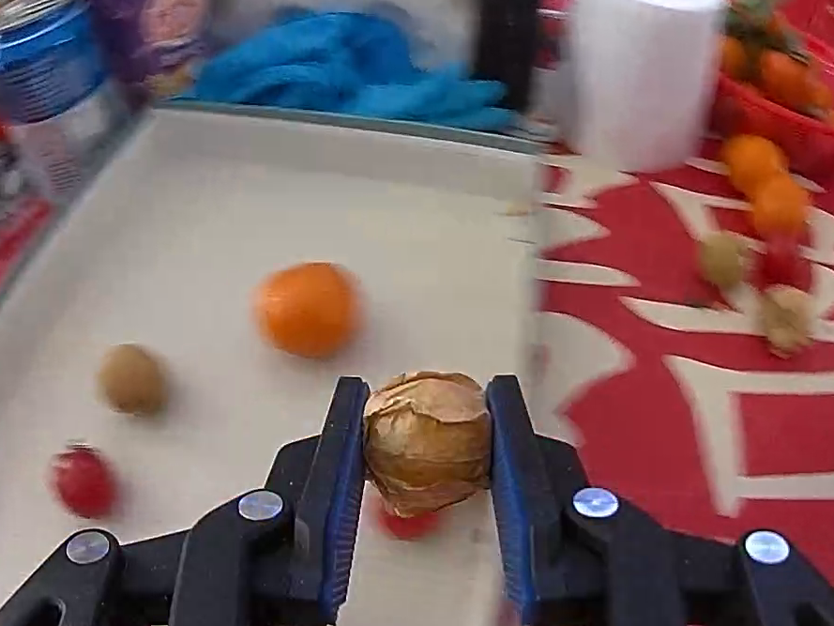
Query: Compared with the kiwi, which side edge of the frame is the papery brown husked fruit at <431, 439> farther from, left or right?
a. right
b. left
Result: b. left
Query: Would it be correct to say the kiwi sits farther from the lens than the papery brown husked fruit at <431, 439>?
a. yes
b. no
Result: a. yes
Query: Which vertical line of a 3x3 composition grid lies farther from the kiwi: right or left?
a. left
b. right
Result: b. right
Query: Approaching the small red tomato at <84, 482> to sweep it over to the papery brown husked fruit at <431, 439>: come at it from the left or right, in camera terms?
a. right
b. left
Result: b. left
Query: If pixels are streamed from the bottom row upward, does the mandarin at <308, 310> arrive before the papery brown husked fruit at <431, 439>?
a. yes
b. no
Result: b. no
